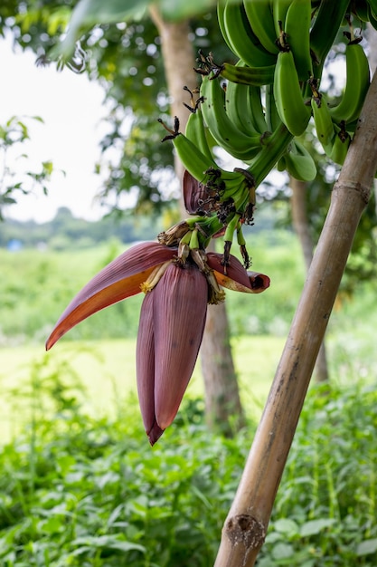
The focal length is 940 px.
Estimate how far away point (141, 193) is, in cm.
631.5
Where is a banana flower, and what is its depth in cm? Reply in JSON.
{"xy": [162, 316], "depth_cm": 122.0}
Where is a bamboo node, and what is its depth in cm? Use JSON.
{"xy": [245, 531], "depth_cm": 119.6}
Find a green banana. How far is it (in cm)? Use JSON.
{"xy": [289, 95], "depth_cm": 135.4}
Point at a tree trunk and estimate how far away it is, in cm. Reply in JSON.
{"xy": [215, 317], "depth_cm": 458.4}
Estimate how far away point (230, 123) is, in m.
1.460
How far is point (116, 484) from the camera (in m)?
2.813
